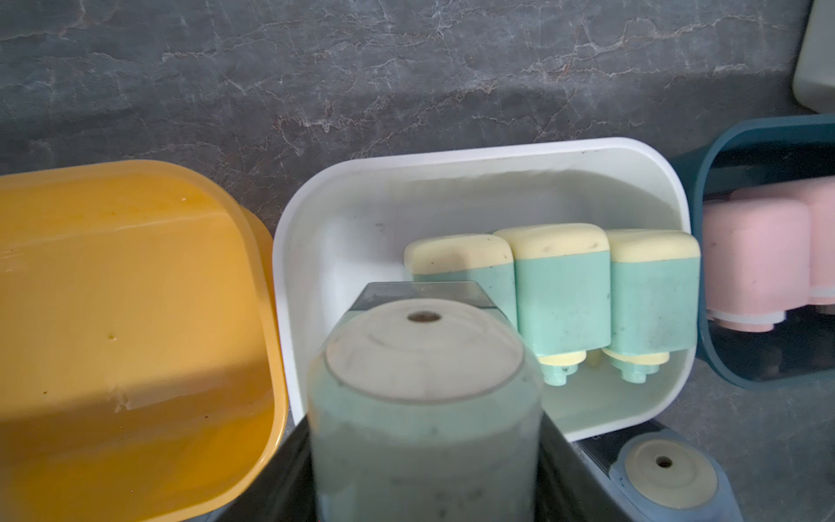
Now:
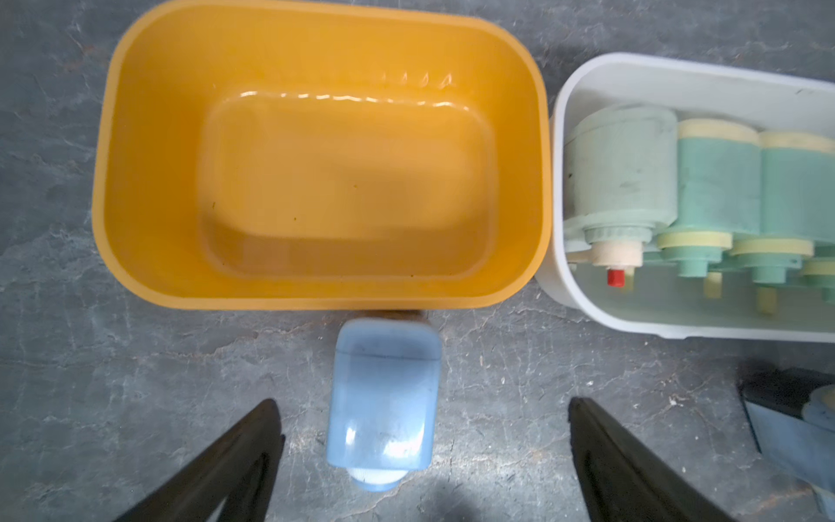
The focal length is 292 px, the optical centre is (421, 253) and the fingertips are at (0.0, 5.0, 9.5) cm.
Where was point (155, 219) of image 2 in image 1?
out of view
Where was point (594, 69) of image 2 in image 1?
[309, 195]
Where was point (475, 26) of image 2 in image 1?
[142, 171]
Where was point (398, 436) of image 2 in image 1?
out of view
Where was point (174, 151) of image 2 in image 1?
out of view
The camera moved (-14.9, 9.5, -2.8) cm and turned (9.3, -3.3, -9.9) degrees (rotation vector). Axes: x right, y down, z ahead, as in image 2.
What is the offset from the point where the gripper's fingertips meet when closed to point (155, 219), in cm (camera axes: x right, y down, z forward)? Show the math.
Same point in image 1: out of view, so can't triangulate
Depth ~ 17.2 cm
Right of the camera = (x - centre x) * depth / focal length = (155 - 421) * 17.2 / 292 = -15.7 cm
Down from the camera = (y - centre y) * depth / focal length = (219 - 253) * 17.2 / 292 = -2.0 cm
Offset = (right, down, depth) - fingertips = (-15.7, -2.0, 17.2) - (0.0, 5.0, 9.5) = (-15.7, -7.0, 7.7) cm
Would the fingertips close on that exact spot? no
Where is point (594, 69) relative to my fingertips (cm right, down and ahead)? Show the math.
Same point in image 1: (309, 195)
Lens distortion: small
With the camera's turn undone = (309, 195) rotated by (-9.3, 3.3, 9.9) degrees = (337, 227)
Shift in x = 337 - 594 = -257 px
Pixels from centre = 337 - 421 = -84 px
Depth = (focal length * move right - pixels from centre * move ahead) / shift = (292 * (-14.9) - (-84) * (-2.8)) / (-257) = (-4350.8 - 235.2) / (-257) = -4586 / (-257) = 17.8 cm
Right of the camera ~ 10.6 cm
Down from the camera ~ -10.5 cm
Offset = (right, down, depth) - fingertips = (10.6, -10.5, 17.8) - (0.0, 5.0, 9.5) = (10.6, -15.5, 8.3) cm
Would the fingertips close on that exact spot? no
